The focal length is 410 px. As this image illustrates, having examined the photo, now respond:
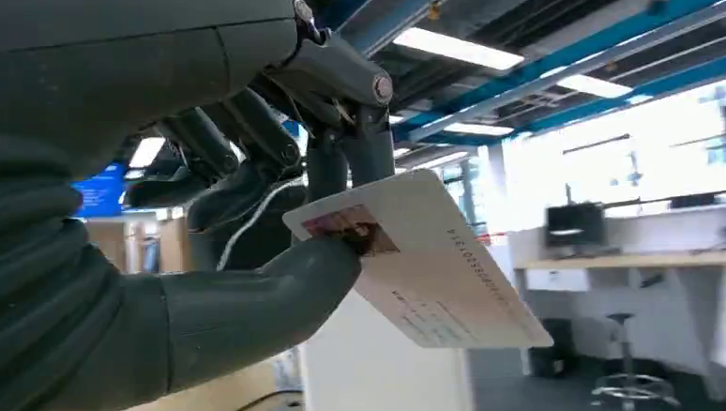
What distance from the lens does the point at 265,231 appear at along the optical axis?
499mm

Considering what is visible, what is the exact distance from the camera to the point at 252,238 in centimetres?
49.8

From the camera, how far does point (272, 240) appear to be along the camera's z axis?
19.78 inches

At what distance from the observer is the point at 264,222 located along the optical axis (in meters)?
0.50

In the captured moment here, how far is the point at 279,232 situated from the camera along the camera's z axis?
50.2cm

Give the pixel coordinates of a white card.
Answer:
(431, 267)
